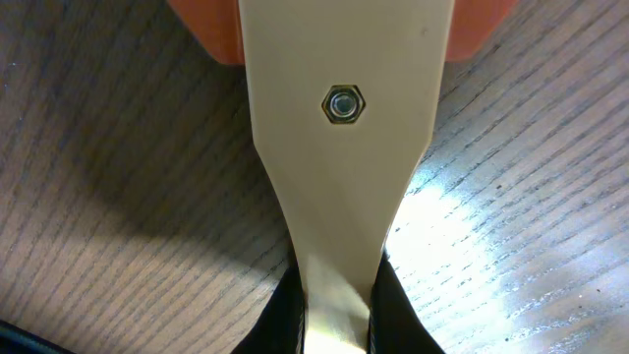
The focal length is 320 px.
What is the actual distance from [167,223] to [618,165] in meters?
0.119

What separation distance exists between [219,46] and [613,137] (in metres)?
0.093

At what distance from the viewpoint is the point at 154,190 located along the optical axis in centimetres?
8.5

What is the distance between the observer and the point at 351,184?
71 millimetres

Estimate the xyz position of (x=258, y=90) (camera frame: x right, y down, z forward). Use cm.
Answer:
(-1.0, -1.7, 6.3)

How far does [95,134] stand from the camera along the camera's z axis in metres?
0.078

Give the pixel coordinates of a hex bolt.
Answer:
(343,103)

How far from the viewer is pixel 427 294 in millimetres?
100

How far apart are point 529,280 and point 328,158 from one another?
0.258 ft

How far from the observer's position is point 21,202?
0.087 metres

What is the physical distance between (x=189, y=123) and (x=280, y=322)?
0.050 metres

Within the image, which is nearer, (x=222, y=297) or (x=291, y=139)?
(x=291, y=139)

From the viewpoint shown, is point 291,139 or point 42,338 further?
point 42,338

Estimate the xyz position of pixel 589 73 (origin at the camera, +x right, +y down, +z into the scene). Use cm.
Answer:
(6.1, -2.2, 6.9)

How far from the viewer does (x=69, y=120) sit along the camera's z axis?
0.250 ft

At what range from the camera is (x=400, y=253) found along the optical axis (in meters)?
0.093

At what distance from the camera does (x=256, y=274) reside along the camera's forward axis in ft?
0.321

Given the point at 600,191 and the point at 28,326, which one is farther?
the point at 28,326
